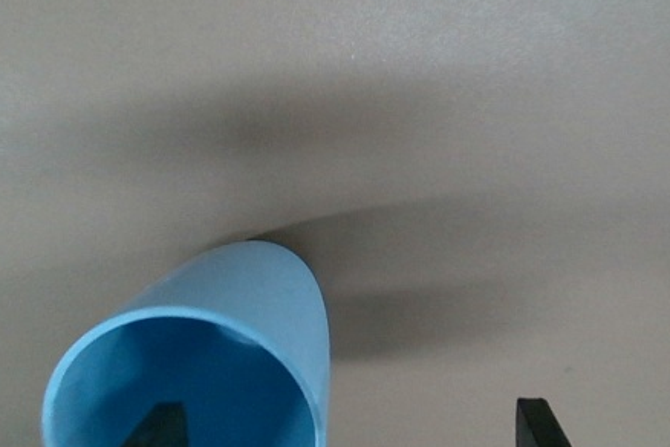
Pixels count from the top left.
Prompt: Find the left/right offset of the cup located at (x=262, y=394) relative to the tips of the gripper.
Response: left 1.6 inches

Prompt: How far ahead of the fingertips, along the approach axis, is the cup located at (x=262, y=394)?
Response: approximately 2.9 inches

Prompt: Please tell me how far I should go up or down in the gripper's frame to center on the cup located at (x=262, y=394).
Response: down 1.1 inches

